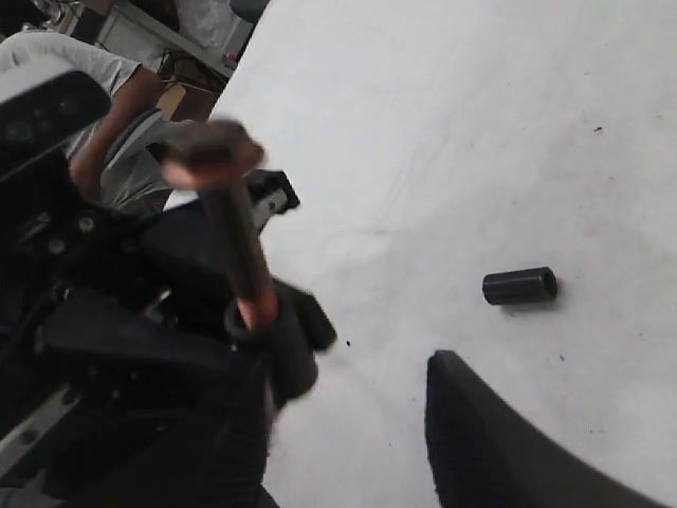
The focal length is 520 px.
Which has the larger distance to the camera, the bolt @ (234, 228) or the spare black sleeve @ (518, 286)? Answer in a sentence.
=> Between the bolt @ (234, 228) and the spare black sleeve @ (518, 286), the more distant from the lens is the spare black sleeve.
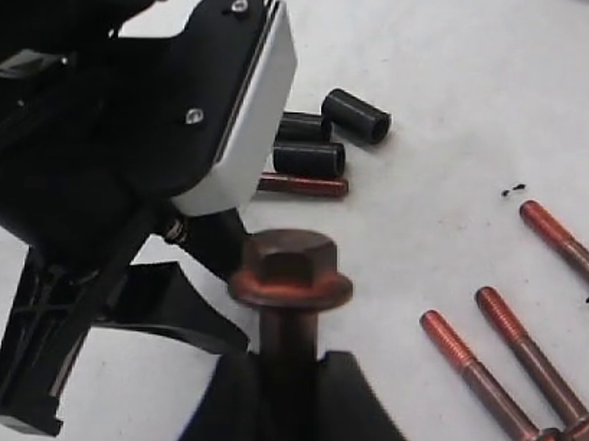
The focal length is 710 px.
Which has the larger distance to the camera, the spot at (141, 29) or the spot at (16, 408)? Answer in a sentence.
=> Between the spot at (141, 29) and the spot at (16, 408), the more distant from the lens is the spot at (141, 29).
